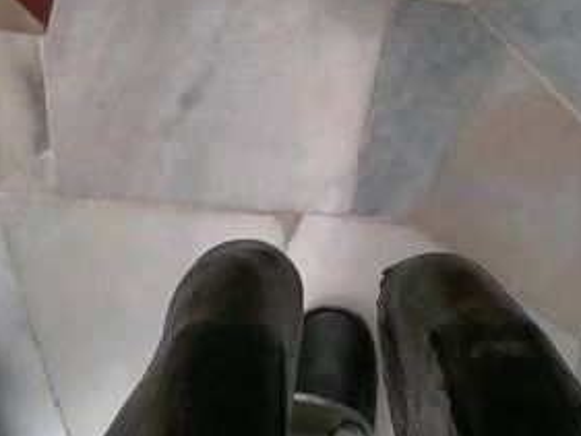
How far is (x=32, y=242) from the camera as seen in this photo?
0.671 meters

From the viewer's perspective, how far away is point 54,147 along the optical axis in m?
0.671

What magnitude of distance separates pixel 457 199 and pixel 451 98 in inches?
3.12

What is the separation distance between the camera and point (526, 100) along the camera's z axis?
25.43 inches

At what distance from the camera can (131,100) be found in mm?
668

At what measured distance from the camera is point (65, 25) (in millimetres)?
673

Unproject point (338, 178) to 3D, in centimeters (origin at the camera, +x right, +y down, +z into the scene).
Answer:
(3.7, -3.1, 65.6)

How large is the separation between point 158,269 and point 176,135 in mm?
108

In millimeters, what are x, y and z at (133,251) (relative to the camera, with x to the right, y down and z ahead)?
(-126, 27, 665)

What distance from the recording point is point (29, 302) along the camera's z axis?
671 mm

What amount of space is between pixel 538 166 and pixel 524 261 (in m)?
0.075

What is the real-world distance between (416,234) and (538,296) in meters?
0.105

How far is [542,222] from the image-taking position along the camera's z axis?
0.643 meters

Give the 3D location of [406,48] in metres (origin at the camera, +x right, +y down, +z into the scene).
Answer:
(0.090, -0.133, 0.654)

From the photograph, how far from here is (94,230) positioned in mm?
668

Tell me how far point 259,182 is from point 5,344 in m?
0.245

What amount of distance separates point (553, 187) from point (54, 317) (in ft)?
1.338

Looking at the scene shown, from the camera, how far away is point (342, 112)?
0.657 metres
